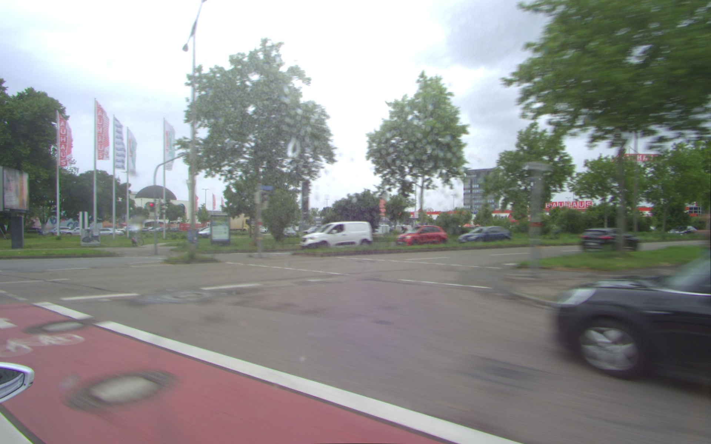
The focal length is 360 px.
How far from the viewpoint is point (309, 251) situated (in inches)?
750

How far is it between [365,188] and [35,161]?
4090cm

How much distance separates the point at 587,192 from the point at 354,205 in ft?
100

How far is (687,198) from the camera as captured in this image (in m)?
55.2

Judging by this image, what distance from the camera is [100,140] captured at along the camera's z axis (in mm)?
31388

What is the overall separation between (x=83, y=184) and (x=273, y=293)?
48544 mm

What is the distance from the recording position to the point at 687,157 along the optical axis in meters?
50.6

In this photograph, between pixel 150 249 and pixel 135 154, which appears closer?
pixel 150 249

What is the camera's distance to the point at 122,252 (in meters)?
22.7

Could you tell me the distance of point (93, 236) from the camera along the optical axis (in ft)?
89.9

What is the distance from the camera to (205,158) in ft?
84.1

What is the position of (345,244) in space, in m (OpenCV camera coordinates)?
(-0.59, 0.87, 20.40)

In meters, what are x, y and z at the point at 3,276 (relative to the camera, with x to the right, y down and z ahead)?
(-11.04, 1.43, 11.37)

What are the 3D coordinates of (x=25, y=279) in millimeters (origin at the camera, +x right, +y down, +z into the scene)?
(-9788, 1443, 10765)

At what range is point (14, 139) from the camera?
4205cm

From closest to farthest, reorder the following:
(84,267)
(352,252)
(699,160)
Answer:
(84,267)
(352,252)
(699,160)

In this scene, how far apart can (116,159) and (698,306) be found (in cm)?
4261

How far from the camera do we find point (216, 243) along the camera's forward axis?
87.8ft

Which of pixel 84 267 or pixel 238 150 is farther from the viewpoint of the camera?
pixel 238 150

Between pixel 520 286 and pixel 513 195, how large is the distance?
30.7m

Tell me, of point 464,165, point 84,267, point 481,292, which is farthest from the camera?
point 464,165

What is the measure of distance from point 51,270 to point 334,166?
20.6 m
